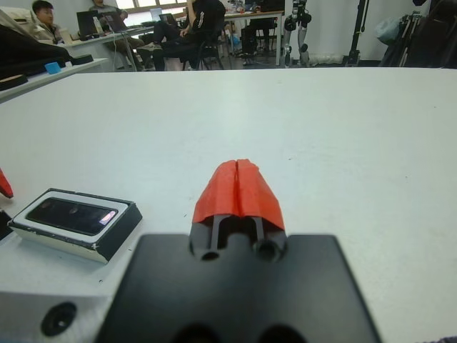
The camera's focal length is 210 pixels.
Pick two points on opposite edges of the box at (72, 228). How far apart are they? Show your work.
True size ≈ 5.5 cm
Opposite edges: (67, 252), (82, 193)
Size in the image = √((82 - 67)² + (252 - 193)²) = 61 px
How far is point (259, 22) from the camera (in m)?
3.08
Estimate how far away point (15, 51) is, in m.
0.88
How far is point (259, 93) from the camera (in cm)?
44.8
